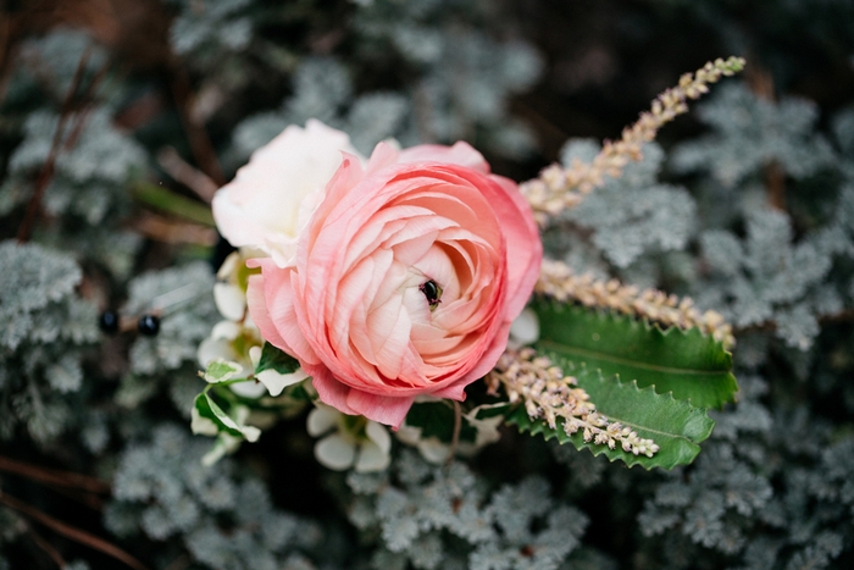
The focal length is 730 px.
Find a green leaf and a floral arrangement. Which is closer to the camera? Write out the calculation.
Green leaf: pixel (638, 352), depth ≈ 17.6 cm
Floral arrangement: pixel (442, 308), depth ≈ 15.5 cm
Compare the depths: 15.5 < 17.6
Closer: floral arrangement
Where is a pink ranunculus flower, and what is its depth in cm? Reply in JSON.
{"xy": [400, 280], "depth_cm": 15.2}
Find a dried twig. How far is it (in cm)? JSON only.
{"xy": [622, 150], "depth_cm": 17.3}
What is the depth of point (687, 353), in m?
0.17
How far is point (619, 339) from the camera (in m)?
0.18
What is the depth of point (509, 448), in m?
0.24
